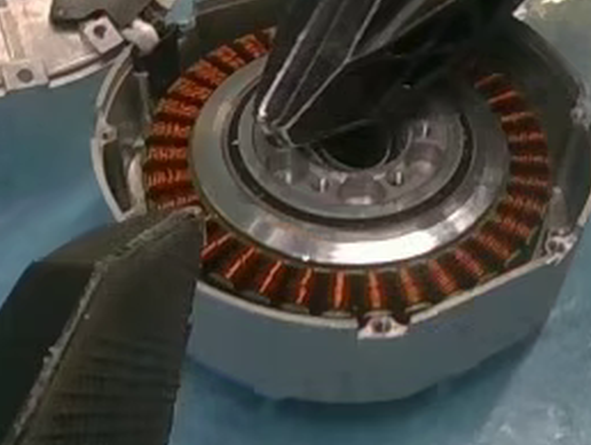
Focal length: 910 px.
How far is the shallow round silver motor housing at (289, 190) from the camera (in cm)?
15.8
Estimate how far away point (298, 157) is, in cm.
16.3
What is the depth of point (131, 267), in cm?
8.3
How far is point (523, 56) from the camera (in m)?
0.185
